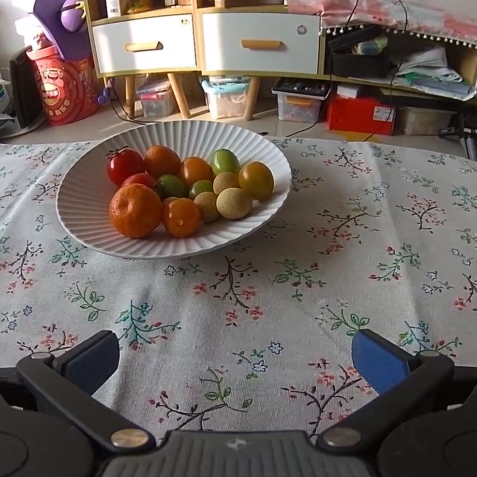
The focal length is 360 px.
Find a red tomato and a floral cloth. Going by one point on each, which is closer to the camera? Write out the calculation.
Red tomato: pixel (123, 163), depth ≈ 30.8 cm
Floral cloth: pixel (413, 246), depth ≈ 27.7 cm
Depths: 27.7 < 30.8
Answer: floral cloth
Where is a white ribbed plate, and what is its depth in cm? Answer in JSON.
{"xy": [86, 191], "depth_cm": 30.6}
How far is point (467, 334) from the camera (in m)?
0.211
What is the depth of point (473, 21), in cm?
81.8
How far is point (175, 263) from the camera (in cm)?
27.4
